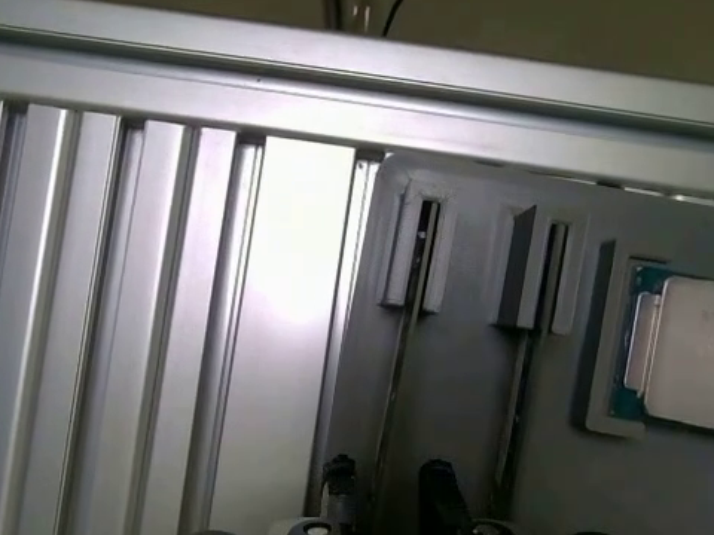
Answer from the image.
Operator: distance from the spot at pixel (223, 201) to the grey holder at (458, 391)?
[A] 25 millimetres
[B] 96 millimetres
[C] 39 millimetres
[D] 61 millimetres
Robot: [B]
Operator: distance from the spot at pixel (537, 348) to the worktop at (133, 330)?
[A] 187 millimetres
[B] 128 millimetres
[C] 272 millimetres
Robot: [B]
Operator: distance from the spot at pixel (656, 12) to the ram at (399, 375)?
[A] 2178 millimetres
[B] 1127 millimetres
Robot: [B]
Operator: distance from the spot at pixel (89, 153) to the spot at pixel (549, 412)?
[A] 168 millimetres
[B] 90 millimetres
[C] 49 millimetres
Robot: [A]
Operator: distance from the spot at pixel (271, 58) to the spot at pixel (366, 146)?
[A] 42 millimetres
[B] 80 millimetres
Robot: [A]
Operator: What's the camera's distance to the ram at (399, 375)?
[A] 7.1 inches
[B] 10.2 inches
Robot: [A]
